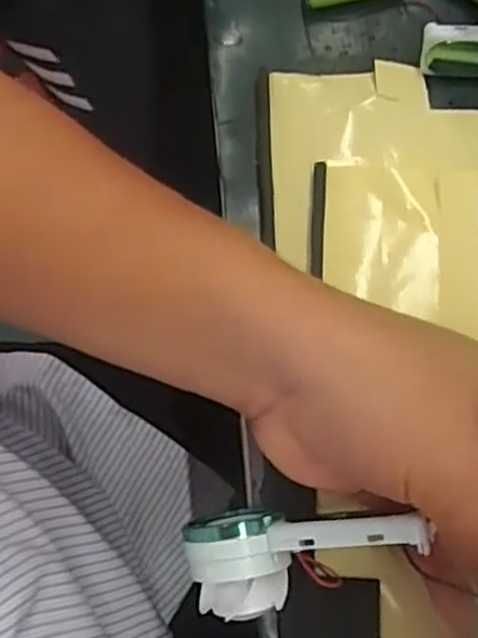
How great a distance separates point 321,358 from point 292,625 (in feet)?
0.455

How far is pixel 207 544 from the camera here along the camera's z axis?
255 mm

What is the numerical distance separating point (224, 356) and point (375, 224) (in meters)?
0.122

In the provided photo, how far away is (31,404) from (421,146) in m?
0.257

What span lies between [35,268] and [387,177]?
0.159 meters

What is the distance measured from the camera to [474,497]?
0.203 m

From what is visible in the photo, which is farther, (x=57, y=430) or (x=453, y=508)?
(x=57, y=430)

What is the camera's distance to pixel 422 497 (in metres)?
0.210

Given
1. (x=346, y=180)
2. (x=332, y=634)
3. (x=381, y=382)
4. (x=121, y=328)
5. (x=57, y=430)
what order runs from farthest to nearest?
(x=57, y=430) → (x=346, y=180) → (x=332, y=634) → (x=121, y=328) → (x=381, y=382)

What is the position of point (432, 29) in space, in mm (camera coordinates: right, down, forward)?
(89, -133, 322)

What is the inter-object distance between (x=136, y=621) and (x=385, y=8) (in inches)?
12.45

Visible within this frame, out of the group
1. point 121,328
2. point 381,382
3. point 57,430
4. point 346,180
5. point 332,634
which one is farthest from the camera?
point 57,430

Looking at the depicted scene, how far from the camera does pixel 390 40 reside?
0.357 metres

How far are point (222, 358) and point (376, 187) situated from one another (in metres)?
0.129

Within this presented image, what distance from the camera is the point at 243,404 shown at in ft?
0.779

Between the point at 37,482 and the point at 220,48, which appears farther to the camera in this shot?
the point at 220,48

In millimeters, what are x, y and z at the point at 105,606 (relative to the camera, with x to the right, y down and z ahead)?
(-55, 118, 299)

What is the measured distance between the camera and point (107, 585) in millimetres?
307

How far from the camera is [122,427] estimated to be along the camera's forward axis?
1.396 feet

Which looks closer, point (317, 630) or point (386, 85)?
point (317, 630)

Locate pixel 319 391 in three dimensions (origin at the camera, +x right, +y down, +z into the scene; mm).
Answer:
(24, 22, 214)

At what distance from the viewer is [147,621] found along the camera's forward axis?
1.082 feet

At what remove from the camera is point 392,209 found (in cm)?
31.5
